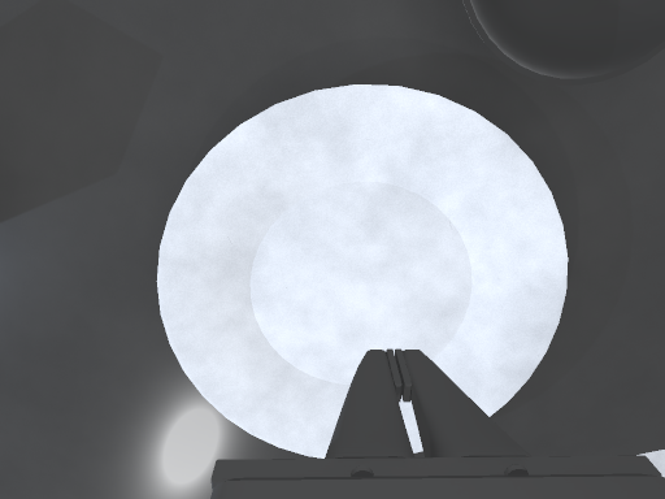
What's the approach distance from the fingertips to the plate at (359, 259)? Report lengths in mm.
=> 116mm from the fingertips.
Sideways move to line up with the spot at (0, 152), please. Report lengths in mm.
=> Maybe 212mm to the left.
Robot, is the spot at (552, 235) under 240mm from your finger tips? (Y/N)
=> Y
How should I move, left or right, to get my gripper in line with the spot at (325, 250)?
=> Left for the spot at (325, 250).
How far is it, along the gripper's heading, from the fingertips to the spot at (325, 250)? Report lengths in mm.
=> Approximately 117mm.
